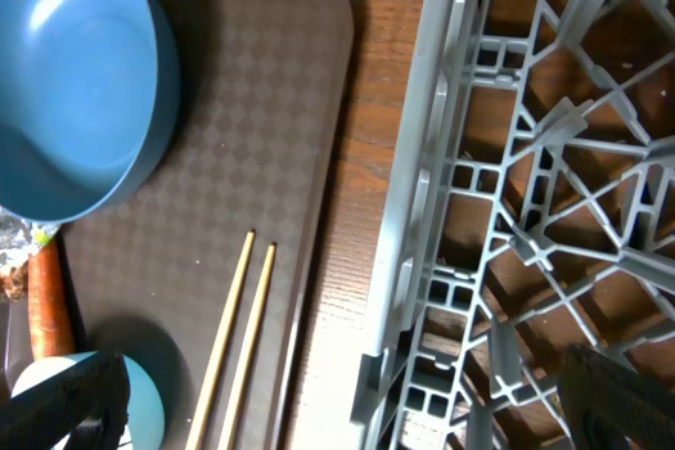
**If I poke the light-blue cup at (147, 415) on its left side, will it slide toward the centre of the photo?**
Yes.

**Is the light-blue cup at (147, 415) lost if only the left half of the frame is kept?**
No.

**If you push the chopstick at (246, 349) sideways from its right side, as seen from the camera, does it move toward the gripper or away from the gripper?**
Away from the gripper.

